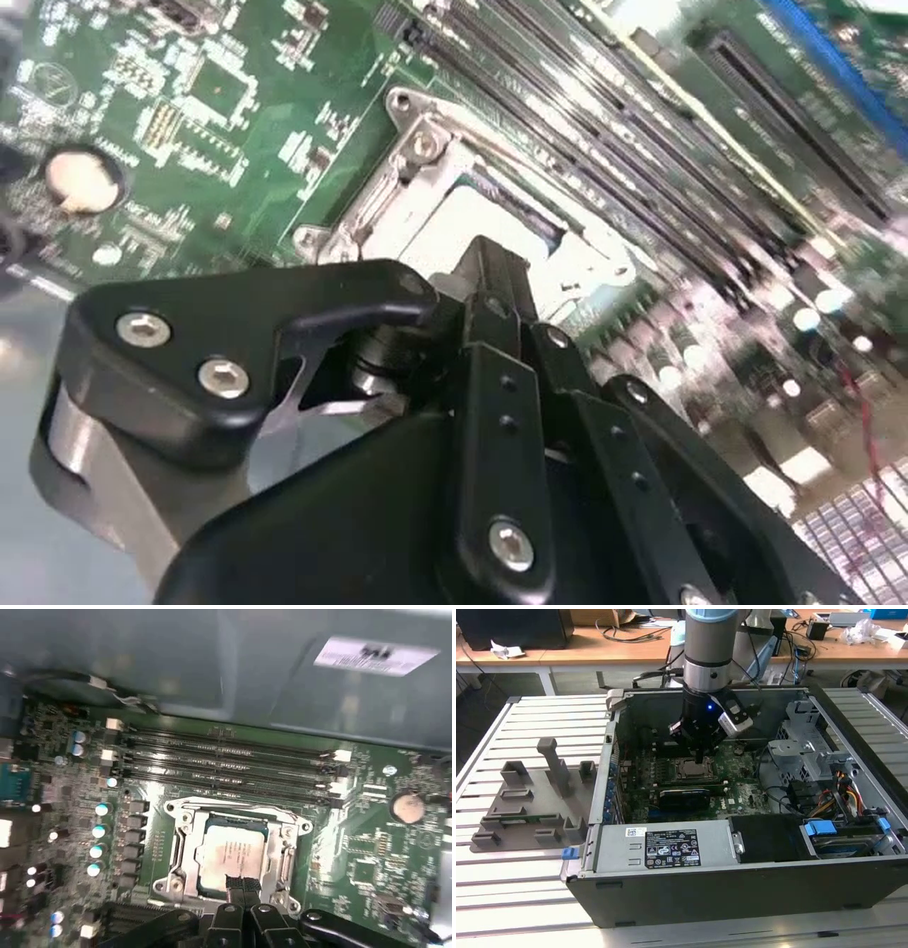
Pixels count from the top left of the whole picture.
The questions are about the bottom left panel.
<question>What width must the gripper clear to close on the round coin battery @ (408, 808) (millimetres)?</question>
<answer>Approximately 22 mm</answer>
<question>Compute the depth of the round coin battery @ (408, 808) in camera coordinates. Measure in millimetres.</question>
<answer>Approximately 189 mm</answer>
